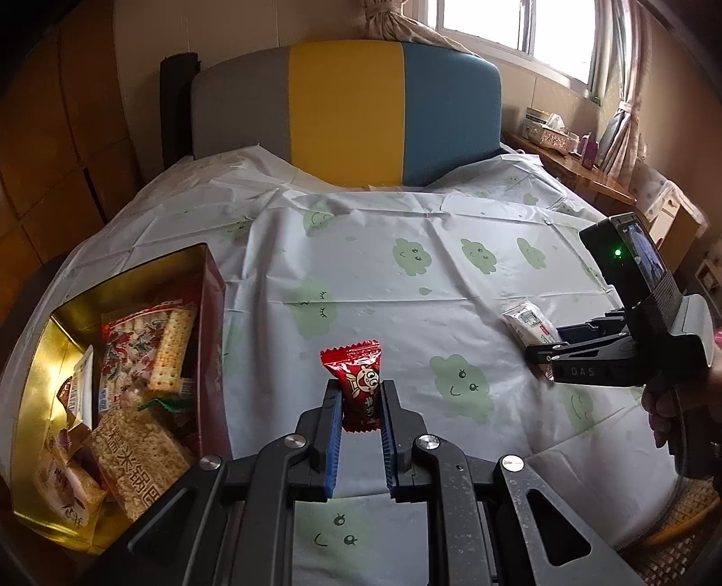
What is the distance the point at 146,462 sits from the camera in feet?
0.40

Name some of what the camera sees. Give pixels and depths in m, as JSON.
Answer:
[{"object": "white packet", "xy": [528, 322], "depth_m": 0.237}, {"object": "small red candy packet", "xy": [357, 383], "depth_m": 0.108}]

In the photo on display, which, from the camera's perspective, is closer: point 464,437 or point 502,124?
point 464,437

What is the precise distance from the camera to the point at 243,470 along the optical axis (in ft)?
0.21

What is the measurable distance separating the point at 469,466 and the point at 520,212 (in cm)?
49.1

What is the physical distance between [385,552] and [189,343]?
20.0 cm

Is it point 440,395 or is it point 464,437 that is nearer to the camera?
point 464,437

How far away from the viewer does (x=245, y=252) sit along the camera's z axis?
0.974 feet

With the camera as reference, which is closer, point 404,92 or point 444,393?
point 444,393

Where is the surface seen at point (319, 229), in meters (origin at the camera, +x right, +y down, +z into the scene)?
(-0.049, -0.107, 0.335)

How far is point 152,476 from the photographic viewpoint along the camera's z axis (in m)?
0.12

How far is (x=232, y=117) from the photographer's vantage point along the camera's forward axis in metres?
0.68

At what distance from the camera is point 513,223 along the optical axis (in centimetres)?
38.4

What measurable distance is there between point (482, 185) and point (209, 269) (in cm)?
82.6

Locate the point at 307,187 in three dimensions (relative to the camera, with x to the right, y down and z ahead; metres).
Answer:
(-0.140, -0.346, 0.693)

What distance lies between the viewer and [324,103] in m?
0.69

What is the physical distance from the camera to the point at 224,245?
1.050 ft

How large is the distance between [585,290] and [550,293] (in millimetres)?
78
